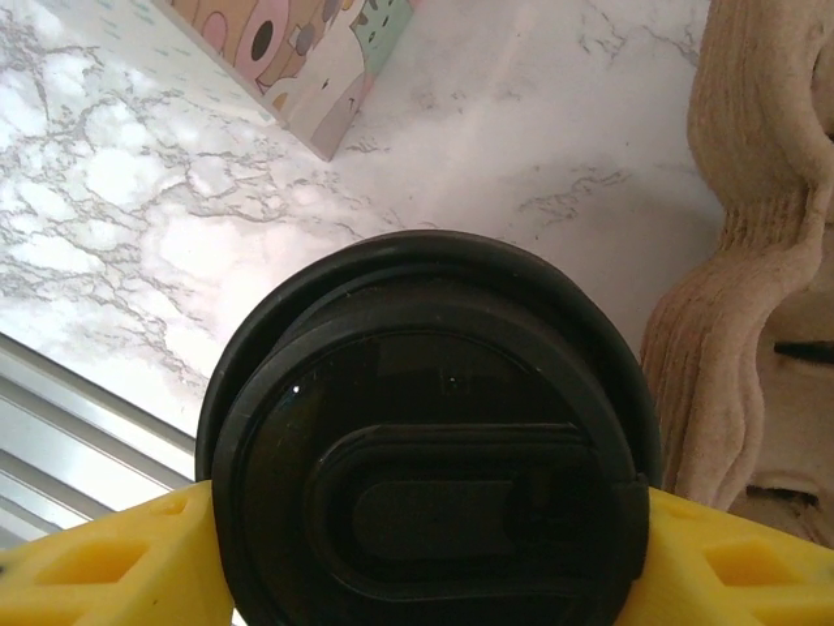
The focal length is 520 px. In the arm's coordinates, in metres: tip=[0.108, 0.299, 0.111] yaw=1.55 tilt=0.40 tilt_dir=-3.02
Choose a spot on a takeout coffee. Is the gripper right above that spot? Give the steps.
Takeout coffee: at (430, 457)
Spot straight below the gripper: (419, 512)
Offset right in the image ≈ 0.003 m
Offset up in the image ≈ 0.014 m
Image right, in the arm's axes = (cos(yaw), sin(yaw)) = (cos(1.55), sin(1.55)) = (0.021, 1.000)
Image up, in the arm's axes = (-sin(yaw), cos(yaw)) = (-1.000, 0.021)
Move = offset right × image right + offset up × image up = 0.003 × (0.021, 1.000) + 0.014 × (-1.000, 0.021) = (-0.014, 0.003) m
New position = tip + move = (0.108, 0.299) + (-0.014, 0.003) = (0.094, 0.302) m
Length of the move = √((-0.014)² + 0.003²) = 0.014 m
Lined up (within 0.02 m)? 0.014 < 0.02, so yes
